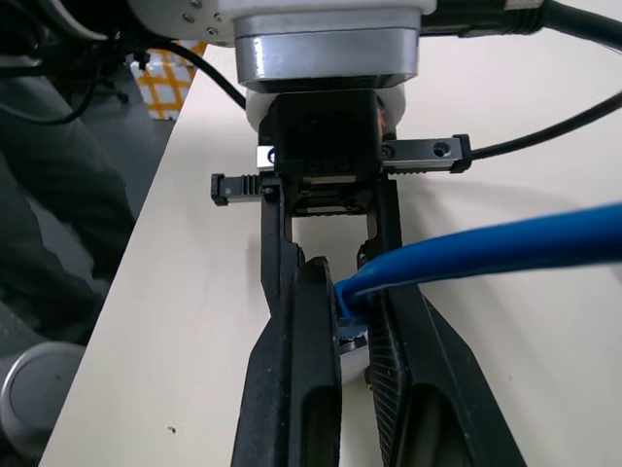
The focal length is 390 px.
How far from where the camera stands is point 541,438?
124mm

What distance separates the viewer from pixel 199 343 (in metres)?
0.162

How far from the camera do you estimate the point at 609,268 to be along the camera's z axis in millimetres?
167

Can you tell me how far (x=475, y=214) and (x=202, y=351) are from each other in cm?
14.8

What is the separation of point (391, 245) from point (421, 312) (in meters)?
0.066

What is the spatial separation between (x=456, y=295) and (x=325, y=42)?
0.125 m

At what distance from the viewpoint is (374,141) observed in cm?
12.6

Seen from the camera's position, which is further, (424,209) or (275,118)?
(424,209)

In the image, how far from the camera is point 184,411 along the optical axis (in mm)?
143

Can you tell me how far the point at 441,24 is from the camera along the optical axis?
0.091m

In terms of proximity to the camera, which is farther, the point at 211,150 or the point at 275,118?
the point at 211,150

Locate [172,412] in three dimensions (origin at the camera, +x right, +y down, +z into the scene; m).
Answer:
(-0.050, 0.066, 0.143)

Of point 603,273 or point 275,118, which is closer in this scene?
point 275,118

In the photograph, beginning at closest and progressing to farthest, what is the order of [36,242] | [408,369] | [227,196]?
[408,369] < [227,196] < [36,242]

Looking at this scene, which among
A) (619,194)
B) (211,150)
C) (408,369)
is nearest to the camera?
(408,369)

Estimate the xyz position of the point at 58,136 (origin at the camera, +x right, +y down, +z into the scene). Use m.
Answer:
(-0.425, -0.171, 0.651)

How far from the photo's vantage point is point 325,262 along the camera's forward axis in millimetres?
86

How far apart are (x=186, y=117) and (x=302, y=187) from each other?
0.204 meters

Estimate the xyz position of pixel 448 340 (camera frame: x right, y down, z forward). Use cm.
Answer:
(2.5, 1.8, 6.7)

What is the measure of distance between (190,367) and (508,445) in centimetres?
12.9

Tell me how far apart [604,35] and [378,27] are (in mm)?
66

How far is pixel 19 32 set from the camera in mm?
189

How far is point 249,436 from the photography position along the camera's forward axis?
0.054 m
